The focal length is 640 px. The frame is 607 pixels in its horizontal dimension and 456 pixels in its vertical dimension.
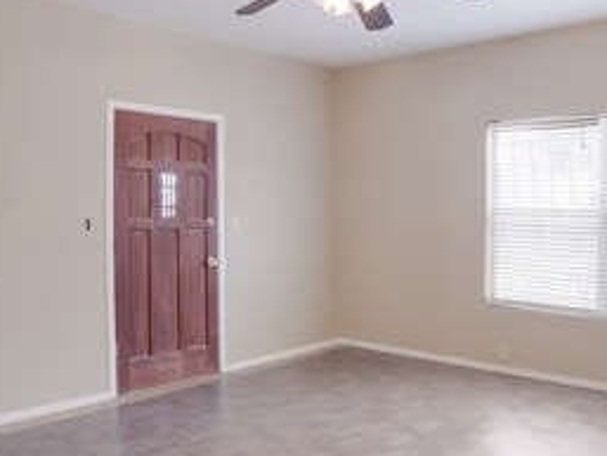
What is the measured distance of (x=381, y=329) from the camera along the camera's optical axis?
6.24 m

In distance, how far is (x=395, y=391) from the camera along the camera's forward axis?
493cm

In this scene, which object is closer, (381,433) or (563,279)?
(381,433)

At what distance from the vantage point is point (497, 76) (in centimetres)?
533

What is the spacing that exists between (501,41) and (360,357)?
3.09 metres

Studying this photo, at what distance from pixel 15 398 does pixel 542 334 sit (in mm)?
3923

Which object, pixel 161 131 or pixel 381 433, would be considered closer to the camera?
pixel 381 433

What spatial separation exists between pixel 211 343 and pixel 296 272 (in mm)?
1163

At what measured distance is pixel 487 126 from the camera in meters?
5.41

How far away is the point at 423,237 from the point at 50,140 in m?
3.27

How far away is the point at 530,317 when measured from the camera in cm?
521

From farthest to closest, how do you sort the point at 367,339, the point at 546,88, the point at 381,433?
the point at 367,339
the point at 546,88
the point at 381,433

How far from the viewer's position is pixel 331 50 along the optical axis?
5.70m

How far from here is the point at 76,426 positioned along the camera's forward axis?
4.25 meters

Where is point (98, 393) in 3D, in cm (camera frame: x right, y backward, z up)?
(-149, -475, -120)

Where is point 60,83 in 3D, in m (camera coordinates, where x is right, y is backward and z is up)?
(-1.68, -4.48, 1.00)

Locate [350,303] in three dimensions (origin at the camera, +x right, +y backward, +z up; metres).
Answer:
(0.49, -6.49, -0.76)

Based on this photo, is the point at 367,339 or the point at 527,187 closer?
the point at 527,187

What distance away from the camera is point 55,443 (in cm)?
396

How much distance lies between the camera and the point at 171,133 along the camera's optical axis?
516 centimetres

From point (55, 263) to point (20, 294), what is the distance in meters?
0.31

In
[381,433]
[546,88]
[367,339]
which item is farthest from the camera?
[367,339]

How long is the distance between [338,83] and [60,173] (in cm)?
306
